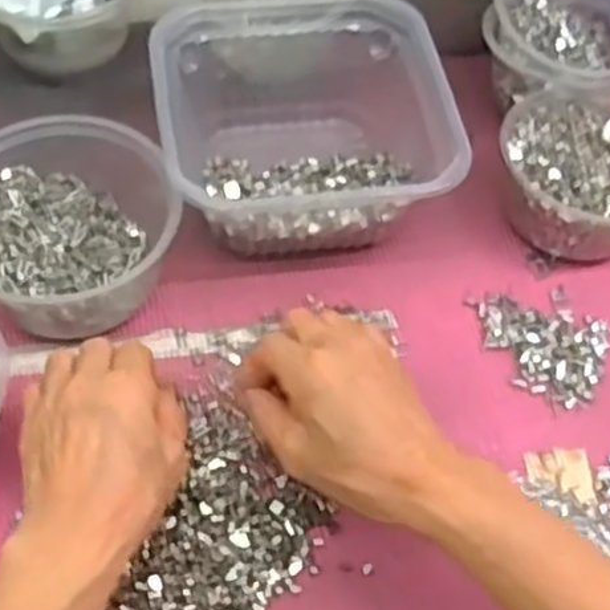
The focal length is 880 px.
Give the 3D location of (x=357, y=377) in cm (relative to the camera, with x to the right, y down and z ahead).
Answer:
(2.3, 3.4, 39.9)

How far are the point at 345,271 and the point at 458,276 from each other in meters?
0.07

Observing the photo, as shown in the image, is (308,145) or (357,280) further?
(308,145)

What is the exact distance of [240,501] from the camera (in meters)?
0.45

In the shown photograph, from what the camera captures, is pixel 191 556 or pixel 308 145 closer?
pixel 191 556

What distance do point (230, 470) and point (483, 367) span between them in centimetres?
16.5

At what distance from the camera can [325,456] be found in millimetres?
390

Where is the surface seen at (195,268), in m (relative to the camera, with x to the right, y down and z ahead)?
(-0.068, -0.021, 0.545)

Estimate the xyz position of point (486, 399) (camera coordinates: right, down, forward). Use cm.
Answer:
(10.4, 5.6, 51.2)

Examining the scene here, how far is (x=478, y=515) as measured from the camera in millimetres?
368

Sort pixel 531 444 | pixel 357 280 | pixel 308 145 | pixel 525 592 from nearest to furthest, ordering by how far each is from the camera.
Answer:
1. pixel 525 592
2. pixel 531 444
3. pixel 357 280
4. pixel 308 145

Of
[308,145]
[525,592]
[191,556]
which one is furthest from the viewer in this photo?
[308,145]

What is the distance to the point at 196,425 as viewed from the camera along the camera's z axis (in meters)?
0.48

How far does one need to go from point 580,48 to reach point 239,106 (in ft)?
0.77

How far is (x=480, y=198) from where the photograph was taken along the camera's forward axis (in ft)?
1.92

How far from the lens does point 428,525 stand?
37.4 cm

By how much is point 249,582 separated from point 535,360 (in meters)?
0.21

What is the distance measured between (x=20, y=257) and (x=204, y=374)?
4.81 inches

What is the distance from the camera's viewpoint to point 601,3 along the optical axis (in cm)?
63.2

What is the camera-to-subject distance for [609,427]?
506mm

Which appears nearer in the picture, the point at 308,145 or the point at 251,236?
the point at 251,236

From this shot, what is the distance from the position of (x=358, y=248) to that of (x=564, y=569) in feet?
0.86

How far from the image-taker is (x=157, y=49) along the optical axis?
55.5cm
